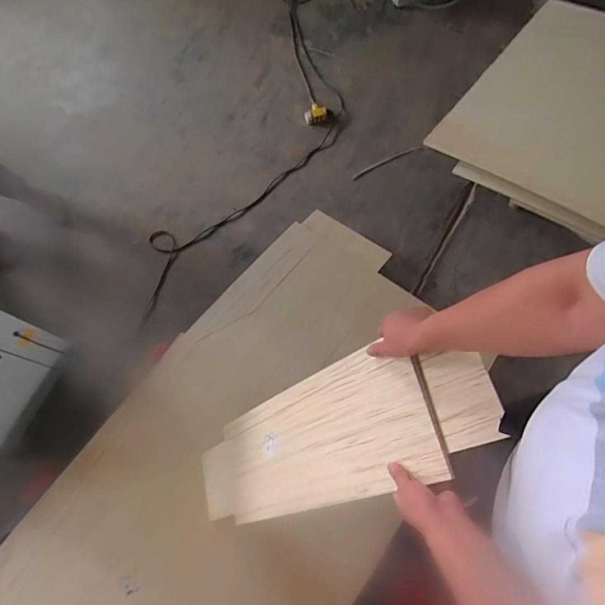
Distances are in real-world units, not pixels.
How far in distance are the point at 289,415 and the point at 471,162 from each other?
3.213 feet

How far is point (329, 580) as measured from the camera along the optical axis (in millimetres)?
1108

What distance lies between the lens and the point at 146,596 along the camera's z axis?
3.796 ft

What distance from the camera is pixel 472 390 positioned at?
63.0cm

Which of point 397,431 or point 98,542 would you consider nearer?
point 397,431

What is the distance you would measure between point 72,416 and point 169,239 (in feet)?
2.59

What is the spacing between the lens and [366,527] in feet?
3.55

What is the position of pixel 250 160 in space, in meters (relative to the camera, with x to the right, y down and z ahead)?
(-0.238, -0.648, 1.876)

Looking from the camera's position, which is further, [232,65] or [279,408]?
[232,65]

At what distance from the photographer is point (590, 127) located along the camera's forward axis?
4.594ft

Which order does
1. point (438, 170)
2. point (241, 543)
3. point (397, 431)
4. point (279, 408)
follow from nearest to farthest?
point (397, 431) < point (279, 408) < point (241, 543) < point (438, 170)

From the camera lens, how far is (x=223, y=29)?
5.854ft

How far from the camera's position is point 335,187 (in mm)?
1855

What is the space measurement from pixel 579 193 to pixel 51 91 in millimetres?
2497

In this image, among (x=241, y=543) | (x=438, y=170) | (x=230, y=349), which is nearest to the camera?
(x=241, y=543)

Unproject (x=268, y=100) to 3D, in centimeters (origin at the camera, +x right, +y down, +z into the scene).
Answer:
(-15.8, -93.9, 191.9)

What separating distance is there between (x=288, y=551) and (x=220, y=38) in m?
1.98

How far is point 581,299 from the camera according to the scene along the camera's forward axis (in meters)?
0.39

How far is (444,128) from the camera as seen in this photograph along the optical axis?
132.6 cm

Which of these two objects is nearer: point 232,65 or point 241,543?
point 241,543

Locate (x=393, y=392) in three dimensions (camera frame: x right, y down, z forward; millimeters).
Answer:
(158, 157, 714)

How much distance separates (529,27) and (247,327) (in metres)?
1.42

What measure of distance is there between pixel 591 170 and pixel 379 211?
775 mm
